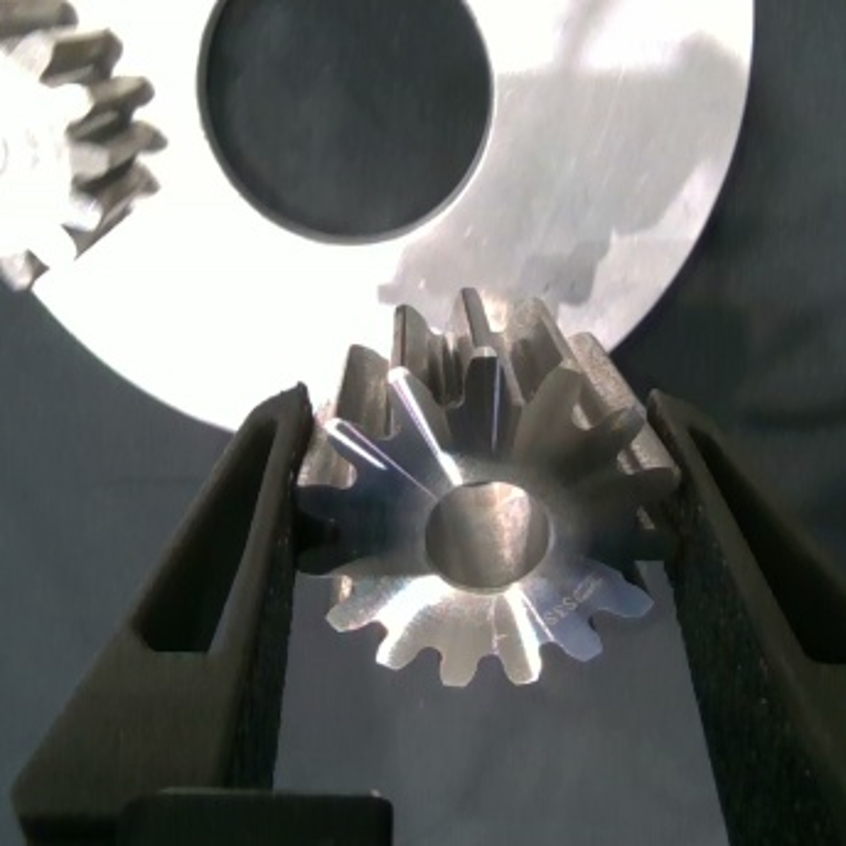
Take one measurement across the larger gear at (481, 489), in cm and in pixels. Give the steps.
Real size ≈ 4.5 cm
Edges: (310, 451), (650, 528)
Size in pixels = √((650 − 310)² + (528 − 451)²) = 349 px
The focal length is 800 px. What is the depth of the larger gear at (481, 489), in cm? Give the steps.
Depth = focal length × real size ÷ size in pixels = 800 × 4.5 ÷ 349 = 10.3 cm
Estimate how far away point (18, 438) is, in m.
0.179
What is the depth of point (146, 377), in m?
0.163
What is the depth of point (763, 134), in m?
0.150
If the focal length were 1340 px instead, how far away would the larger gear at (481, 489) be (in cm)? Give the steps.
Depth = focal length × real size ÷ size in pixels = 1340 × 4.5 ÷ 349 = 17.3 cm
